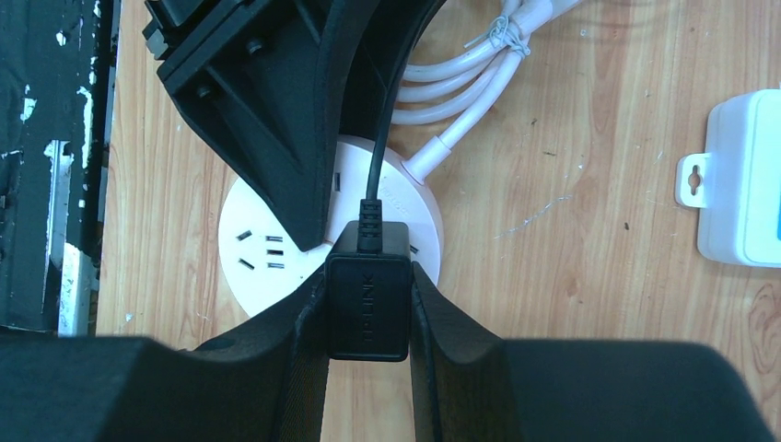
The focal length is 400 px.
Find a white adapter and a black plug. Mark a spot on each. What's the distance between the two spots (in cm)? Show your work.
White adapter: at (728, 184), depth ≈ 18.2 cm
Black plug: at (367, 276), depth ≈ 11.8 cm
Difference in the image plane ≈ 16.8 cm
Depth difference = 18.2 − 11.8 = 6.4 cm
Straight-line distance = √(difference in the image plane² + depth difference²) = √(16.8² + 6.4²) = 18.0 cm
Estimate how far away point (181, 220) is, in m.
0.220
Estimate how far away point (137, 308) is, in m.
0.223
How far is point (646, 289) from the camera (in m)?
0.206
